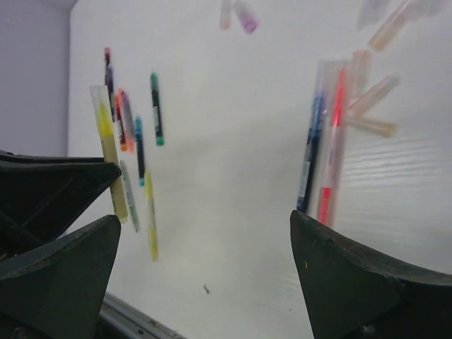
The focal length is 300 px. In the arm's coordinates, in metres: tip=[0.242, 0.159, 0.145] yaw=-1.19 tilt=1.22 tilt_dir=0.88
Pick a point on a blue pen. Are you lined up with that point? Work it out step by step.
Blue pen: at (320, 92)
Going straight down, the gripper lands at: (344, 214)
Gap right in the picture ≈ -0.014 m
Gap up in the picture ≈ 0.102 m
Picture right, in the arm's axes = (cos(yaw), sin(yaw)) = (cos(-1.19), sin(-1.19)) = (0.372, -0.928)
Picture up, in the arm's axes = (-sin(yaw), cos(yaw)) = (0.928, 0.372)
Move = gap right × picture right + gap up × picture up = -0.014 × (0.372, -0.928) + 0.102 × (0.928, 0.372) = (0.089, 0.051) m
New position = tip + move = (0.242, 0.159) + (0.089, 0.051) = (0.331, 0.210) m
Length of the move = √(0.089² + 0.051²) = 0.103 m
Lined up (within 0.02 m)? 0.103 ≥ 0.02, so no
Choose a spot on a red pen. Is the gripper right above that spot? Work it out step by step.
Red pen: at (336, 137)
Going straight down, the gripper lands at: (344, 214)
Gap right in the picture ≈ -0.001 m
Gap up in the picture ≈ 0.061 m
Picture right, in the arm's axes = (cos(yaw), sin(yaw)) = (cos(-1.19), sin(-1.19)) = (0.372, -0.928)
Picture up, in the arm's axes = (-sin(yaw), cos(yaw)) = (0.928, 0.372)
Move = gap right × picture right + gap up × picture up = -0.001 × (0.372, -0.928) + 0.061 × (0.928, 0.372) = (0.056, 0.024) m
New position = tip + move = (0.242, 0.159) + (0.056, 0.024) = (0.298, 0.183) m
Length of the move = √(0.056² + 0.024²) = 0.061 m
Lined up (within 0.02 m)? 0.061 ≥ 0.02, so no
